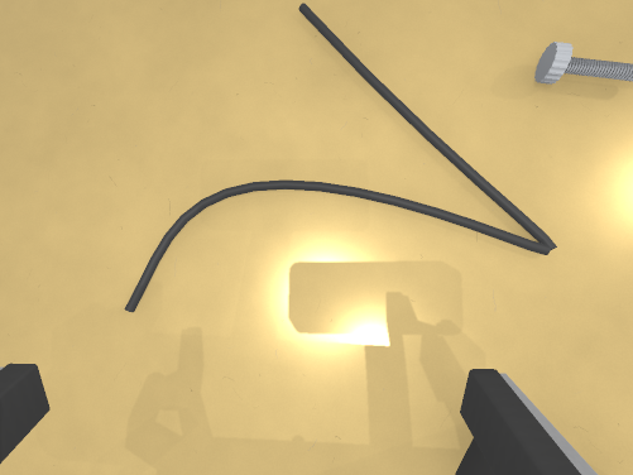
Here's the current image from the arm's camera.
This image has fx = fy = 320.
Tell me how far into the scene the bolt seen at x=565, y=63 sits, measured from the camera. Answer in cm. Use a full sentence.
The bolt seen at x=565, y=63 is at a depth of 16.6 centimetres.
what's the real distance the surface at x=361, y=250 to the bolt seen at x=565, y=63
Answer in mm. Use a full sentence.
The direct distance between the surface at x=361, y=250 and the bolt seen at x=565, y=63 works out to 140 millimetres.
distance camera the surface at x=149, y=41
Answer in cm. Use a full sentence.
In this image, the depth of the surface at x=149, y=41 is roughly 20.8 centimetres.
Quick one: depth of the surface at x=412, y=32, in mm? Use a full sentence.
Seen from the camera, the surface at x=412, y=32 lies at a depth of 194 millimetres.
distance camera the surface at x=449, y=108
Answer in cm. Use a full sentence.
Seen from the camera, the surface at x=449, y=108 lies at a depth of 18.4 centimetres.
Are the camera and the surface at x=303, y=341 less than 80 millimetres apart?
Nope.
